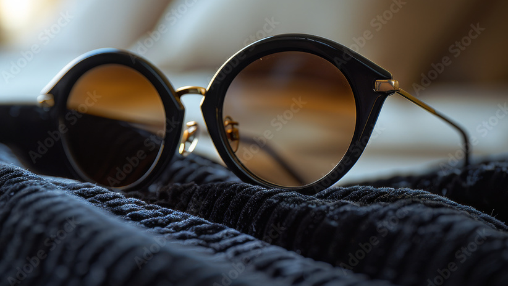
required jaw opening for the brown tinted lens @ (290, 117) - 0.052 m
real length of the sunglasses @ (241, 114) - 0.162 m
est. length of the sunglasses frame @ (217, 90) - 0.160 m
